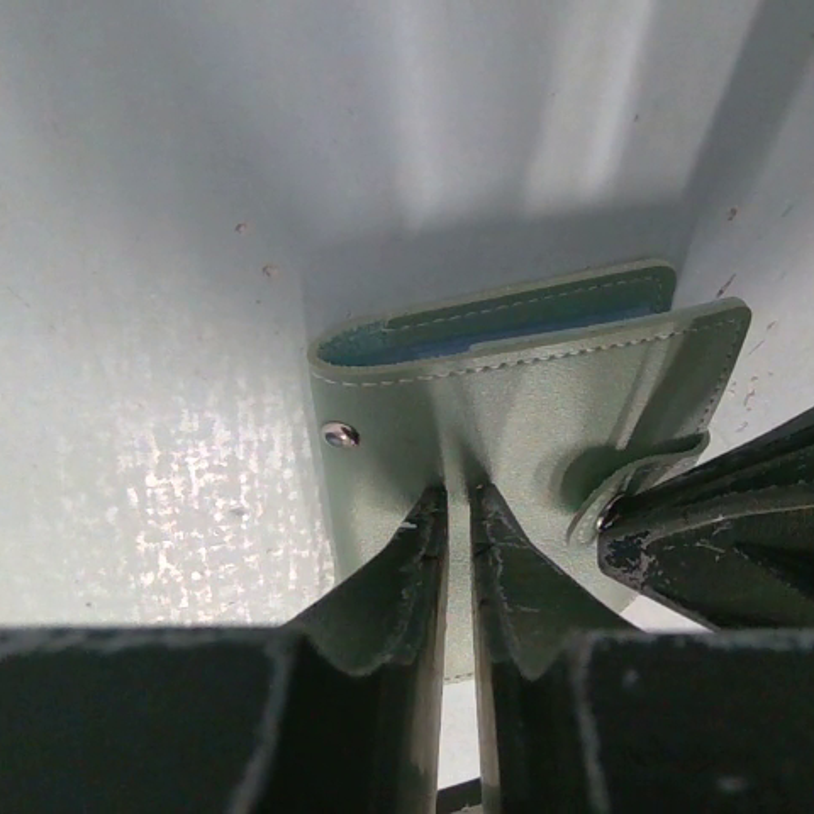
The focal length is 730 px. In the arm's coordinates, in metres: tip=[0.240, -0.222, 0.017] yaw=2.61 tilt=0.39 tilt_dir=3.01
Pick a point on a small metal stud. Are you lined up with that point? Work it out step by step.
Small metal stud: at (341, 436)
Going straight down, the gripper lands at: (439, 464)
Offset right in the picture ≈ -0.022 m
Offset up in the picture ≈ 0.027 m
Picture right, in the arm's axes = (cos(yaw), sin(yaw)) = (cos(2.61), sin(2.61)) = (-0.862, 0.507)
Picture up, in the arm's axes = (-sin(yaw), cos(yaw)) = (-0.507, -0.862)
Move = offset right × picture right + offset up × picture up = -0.022 × (-0.862, 0.507) + 0.027 × (-0.507, -0.862) = (0.005, -0.034) m
Goal = tip + move = (0.240, -0.222) + (0.005, -0.034) = (0.245, -0.256) m
Length of the move = √(0.005² + (-0.034)²) = 0.034 m
Lined up (within 0.02 m)? 0.034 ≥ 0.02, so no
